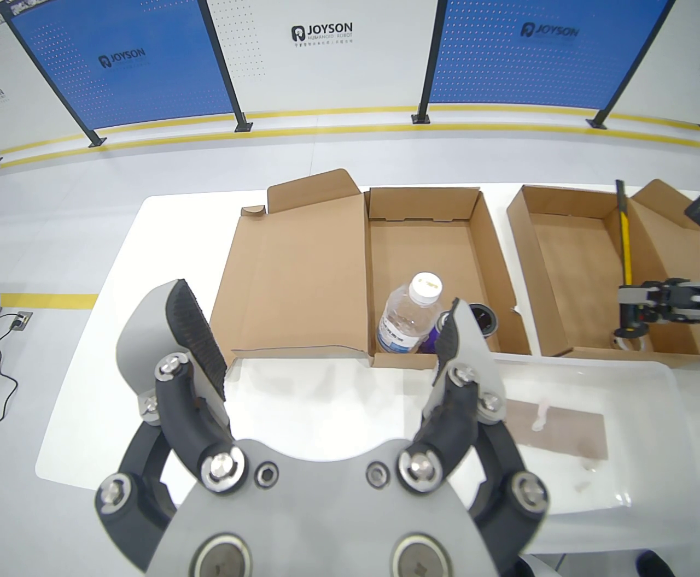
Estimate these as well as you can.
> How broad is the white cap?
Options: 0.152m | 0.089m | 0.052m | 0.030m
0.030m
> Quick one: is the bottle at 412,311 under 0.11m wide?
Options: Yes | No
Yes
